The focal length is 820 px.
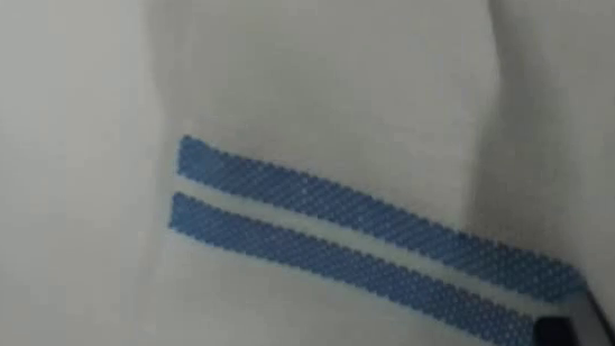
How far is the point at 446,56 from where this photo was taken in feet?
0.600

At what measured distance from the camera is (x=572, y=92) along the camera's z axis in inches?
6.23

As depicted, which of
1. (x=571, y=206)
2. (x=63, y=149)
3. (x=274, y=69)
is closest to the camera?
(x=571, y=206)

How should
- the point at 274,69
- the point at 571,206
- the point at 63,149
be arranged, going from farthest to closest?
the point at 63,149 > the point at 274,69 > the point at 571,206

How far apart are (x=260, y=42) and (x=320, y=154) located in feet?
0.099

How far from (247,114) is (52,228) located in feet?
0.239

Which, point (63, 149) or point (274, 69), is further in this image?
point (63, 149)

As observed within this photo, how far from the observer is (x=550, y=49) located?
16.2 centimetres

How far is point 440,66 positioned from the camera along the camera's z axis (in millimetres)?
183

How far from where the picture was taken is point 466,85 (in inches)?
7.11

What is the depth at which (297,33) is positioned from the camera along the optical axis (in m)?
0.197

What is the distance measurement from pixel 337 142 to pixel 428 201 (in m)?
0.026

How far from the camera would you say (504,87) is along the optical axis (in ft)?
0.575

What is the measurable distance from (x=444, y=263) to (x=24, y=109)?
0.405 feet

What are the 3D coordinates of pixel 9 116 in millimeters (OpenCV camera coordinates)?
(-77, -14, 240)

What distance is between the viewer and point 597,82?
15.4 centimetres

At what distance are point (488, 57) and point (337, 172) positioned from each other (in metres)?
0.043

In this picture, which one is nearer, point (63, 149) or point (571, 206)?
point (571, 206)

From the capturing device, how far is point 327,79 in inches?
7.62

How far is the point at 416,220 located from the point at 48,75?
0.359 feet

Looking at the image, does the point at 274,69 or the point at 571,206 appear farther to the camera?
the point at 274,69

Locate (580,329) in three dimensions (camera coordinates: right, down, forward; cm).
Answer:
(5.1, 2.9, 14.7)

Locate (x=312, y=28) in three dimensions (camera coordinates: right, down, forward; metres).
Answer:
(0.002, -0.033, 0.196)
